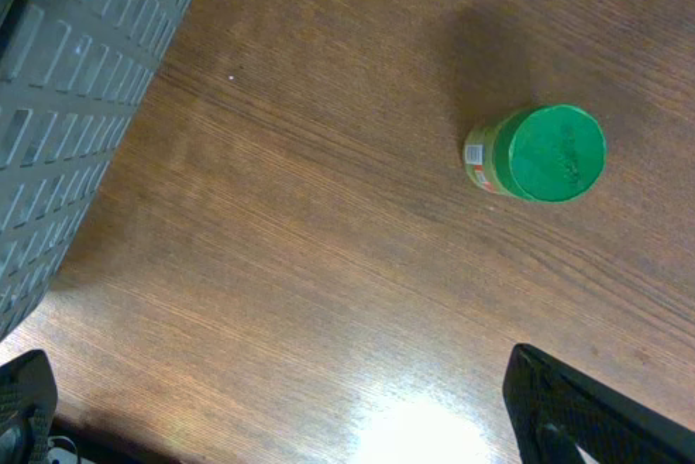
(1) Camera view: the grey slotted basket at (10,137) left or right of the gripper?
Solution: left
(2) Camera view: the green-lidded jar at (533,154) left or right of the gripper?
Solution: right
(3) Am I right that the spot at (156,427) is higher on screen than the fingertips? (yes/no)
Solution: no
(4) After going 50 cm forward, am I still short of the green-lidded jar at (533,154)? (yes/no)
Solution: no
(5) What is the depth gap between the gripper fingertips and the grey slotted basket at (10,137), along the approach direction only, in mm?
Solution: 106 mm
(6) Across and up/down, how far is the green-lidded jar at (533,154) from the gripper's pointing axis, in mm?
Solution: 167 mm right and 27 mm down
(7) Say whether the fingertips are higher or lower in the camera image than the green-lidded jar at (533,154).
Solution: lower
